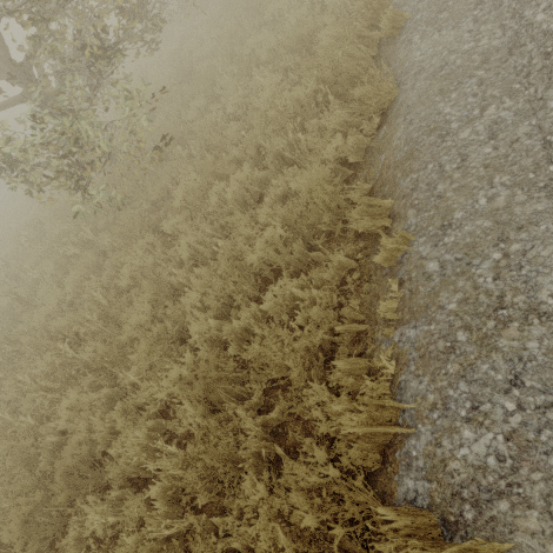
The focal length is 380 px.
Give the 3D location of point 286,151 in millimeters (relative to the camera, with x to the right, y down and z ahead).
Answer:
(127, -1707, 5322)

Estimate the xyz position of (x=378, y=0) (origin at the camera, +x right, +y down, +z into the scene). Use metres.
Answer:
(1.37, -3.73, 5.44)

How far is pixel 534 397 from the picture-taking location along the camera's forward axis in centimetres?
204

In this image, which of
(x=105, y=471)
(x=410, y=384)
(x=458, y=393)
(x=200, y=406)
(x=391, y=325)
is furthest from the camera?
(x=105, y=471)

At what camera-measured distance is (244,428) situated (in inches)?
137

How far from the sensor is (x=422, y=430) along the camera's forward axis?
236 centimetres

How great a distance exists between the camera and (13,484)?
16.5 feet

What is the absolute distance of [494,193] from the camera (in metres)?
2.85

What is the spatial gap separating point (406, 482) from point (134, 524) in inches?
99.7

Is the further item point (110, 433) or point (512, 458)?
point (110, 433)

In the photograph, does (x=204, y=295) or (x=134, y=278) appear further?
(x=134, y=278)

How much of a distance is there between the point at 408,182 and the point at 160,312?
3.42m

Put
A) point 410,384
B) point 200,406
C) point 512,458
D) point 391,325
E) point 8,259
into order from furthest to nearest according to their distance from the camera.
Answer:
1. point 8,259
2. point 200,406
3. point 391,325
4. point 410,384
5. point 512,458

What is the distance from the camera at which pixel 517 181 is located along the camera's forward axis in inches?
110

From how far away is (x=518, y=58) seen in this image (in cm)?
340

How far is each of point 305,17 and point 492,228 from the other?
18.6 ft

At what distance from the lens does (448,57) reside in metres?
3.98

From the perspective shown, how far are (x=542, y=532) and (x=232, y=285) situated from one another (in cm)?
333

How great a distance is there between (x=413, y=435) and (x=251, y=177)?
4144mm

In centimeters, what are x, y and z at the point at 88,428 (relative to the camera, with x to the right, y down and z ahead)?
(-244, 199, 467)

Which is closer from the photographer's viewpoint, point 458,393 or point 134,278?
point 458,393

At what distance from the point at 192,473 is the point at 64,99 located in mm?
7274

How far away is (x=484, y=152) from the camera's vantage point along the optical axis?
310 cm
